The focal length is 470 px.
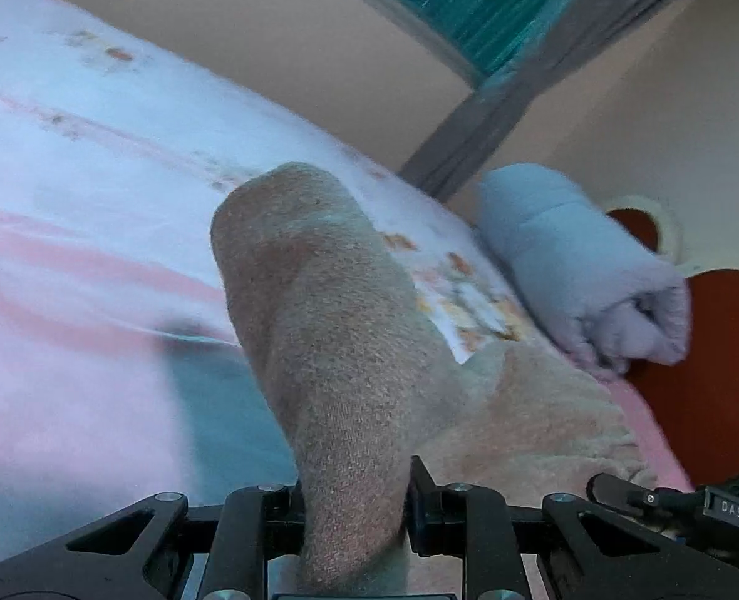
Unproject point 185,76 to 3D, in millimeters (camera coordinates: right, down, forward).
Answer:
(-331, -420, 741)

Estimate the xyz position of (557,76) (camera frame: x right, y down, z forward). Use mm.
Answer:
(703, -868, 1527)

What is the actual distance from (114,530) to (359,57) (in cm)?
152.9

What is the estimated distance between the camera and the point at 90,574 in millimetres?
56

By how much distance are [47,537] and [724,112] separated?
6.300ft

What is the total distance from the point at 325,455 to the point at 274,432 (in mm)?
171

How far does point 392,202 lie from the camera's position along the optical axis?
933mm

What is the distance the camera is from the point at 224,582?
6.2 cm

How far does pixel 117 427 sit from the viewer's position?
0.646 feet

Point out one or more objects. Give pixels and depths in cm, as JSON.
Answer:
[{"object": "pants", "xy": [340, 360], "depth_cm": 11.7}, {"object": "floral bedsheet", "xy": [20, 204], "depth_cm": 25.3}, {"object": "rolled grey blanket", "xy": [584, 273], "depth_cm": 87.8}]

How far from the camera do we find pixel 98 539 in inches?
2.81

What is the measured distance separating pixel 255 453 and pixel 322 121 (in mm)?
1392

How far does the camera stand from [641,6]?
1352 millimetres

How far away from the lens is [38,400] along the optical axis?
0.575 ft

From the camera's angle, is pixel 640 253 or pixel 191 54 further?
pixel 191 54

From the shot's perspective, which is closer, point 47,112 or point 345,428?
point 345,428

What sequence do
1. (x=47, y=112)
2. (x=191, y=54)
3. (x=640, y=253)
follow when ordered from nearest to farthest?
(x=47, y=112) < (x=640, y=253) < (x=191, y=54)

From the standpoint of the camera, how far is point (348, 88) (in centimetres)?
141.5
